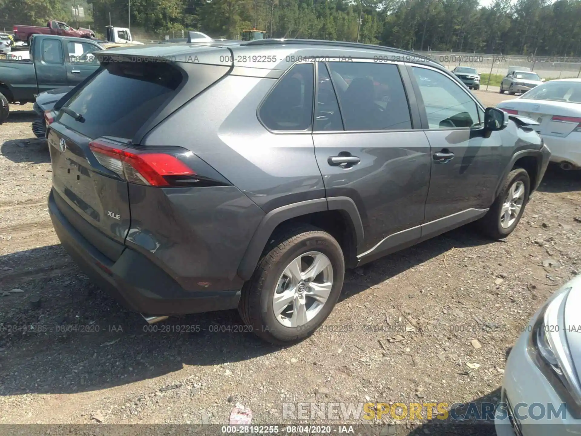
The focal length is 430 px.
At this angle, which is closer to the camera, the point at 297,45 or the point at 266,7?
the point at 297,45

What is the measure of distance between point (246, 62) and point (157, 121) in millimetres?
642

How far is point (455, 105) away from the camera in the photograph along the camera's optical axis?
3809 mm

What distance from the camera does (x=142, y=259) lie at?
2291 mm

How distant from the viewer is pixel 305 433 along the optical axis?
231 cm

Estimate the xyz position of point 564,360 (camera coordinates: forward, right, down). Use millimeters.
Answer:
(1777, 1134, 591)

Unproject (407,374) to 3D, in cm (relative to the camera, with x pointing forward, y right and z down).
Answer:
(275, 75, 100)

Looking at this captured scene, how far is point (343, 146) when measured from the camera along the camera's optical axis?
2.79 metres

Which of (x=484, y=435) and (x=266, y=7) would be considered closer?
(x=484, y=435)

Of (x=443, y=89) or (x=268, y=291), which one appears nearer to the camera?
(x=268, y=291)

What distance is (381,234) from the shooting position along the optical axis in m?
3.23

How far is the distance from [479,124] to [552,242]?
184 cm

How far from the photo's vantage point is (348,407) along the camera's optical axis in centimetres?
248

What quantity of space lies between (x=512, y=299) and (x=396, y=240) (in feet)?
3.91

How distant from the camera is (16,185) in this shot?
5465 mm

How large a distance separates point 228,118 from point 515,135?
3.27 m

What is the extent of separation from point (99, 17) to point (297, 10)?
1268 inches

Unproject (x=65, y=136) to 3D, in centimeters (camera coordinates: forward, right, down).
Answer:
(267, -140, -51)

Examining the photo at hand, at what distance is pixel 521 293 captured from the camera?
12.3 feet

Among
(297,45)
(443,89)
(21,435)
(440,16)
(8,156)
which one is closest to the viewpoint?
(21,435)

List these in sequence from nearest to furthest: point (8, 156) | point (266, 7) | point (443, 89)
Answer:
point (443, 89) → point (8, 156) → point (266, 7)

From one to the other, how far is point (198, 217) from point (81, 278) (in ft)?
6.00

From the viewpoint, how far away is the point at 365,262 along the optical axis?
3.26 metres
